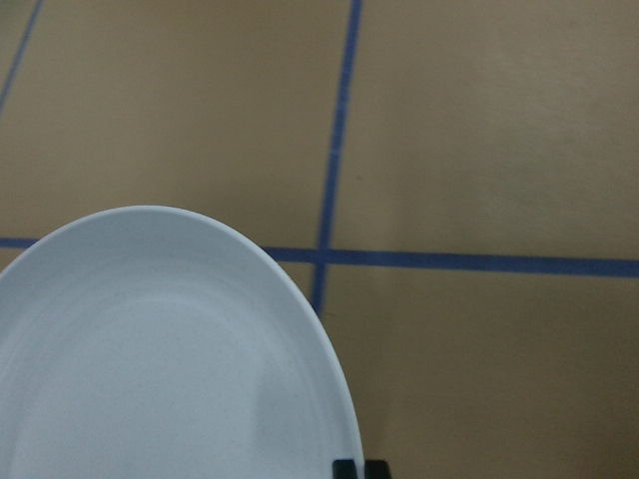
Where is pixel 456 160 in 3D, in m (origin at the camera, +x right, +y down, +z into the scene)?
(0.088, -0.051, 0.300)

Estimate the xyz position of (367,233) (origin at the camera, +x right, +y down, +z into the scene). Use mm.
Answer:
(31, -3, 304)

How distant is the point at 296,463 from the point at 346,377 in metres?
0.09

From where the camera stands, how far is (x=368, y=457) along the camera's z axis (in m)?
0.26

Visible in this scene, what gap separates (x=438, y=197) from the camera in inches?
11.66

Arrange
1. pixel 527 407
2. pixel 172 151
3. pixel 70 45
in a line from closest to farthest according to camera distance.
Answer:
pixel 527 407 < pixel 172 151 < pixel 70 45

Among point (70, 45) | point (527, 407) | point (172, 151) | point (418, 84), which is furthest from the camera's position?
point (70, 45)

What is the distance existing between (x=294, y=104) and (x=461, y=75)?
0.12 meters

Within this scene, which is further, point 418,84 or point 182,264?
point 418,84

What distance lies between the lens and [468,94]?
0.31 meters

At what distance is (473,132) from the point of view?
0.991 feet

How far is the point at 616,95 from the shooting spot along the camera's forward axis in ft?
0.92

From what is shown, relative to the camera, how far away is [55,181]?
42.5 centimetres

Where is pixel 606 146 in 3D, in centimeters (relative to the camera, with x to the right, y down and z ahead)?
(16.8, -5.4, 27.2)

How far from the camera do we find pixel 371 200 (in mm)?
311

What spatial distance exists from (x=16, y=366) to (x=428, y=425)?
0.704ft

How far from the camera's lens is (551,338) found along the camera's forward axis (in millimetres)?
250

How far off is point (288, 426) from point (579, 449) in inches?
5.83

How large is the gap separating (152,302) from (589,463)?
228 millimetres

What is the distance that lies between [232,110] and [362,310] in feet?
0.66

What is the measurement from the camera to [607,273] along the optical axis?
0.25m

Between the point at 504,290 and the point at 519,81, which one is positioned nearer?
the point at 504,290
